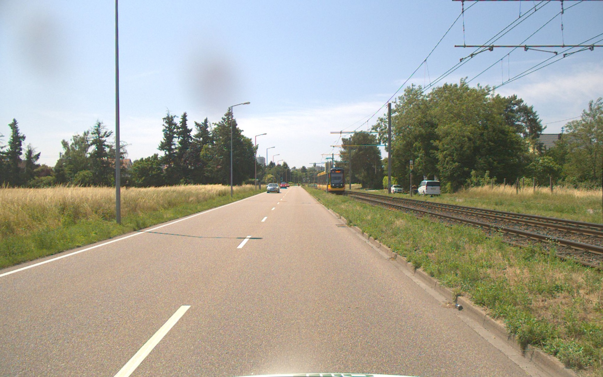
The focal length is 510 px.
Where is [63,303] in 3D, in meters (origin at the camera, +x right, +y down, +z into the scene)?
(-3.10, 1.43, 6.46)

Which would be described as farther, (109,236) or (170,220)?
(170,220)

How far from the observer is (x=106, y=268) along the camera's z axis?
9.14 metres

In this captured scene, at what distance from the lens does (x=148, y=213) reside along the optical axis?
21.3 meters

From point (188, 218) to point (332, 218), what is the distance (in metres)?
6.45

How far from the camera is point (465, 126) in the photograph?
56942 millimetres

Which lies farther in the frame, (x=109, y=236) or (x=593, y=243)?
(x=109, y=236)

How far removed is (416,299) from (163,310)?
330 centimetres

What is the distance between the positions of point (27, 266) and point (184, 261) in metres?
2.83

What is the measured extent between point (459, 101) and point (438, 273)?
54.5 m

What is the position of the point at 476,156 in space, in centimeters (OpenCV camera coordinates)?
(1924, -315, 5740)

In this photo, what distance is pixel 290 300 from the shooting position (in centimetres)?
669

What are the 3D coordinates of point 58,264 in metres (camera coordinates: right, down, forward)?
(-4.63, 1.42, 9.47)

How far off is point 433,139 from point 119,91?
185ft

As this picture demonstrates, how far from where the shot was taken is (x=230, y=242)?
13.6 m

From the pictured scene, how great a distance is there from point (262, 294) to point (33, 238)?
702 centimetres

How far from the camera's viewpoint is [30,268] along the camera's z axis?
30.3ft

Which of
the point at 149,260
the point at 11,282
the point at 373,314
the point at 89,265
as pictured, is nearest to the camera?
the point at 373,314

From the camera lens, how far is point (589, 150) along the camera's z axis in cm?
5744

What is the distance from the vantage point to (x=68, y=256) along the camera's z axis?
10.7 m

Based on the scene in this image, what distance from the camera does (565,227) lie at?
1614 cm

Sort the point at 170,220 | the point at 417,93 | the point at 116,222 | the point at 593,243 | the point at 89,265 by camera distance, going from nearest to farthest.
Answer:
the point at 89,265, the point at 593,243, the point at 116,222, the point at 170,220, the point at 417,93

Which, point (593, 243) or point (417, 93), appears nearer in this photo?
point (593, 243)
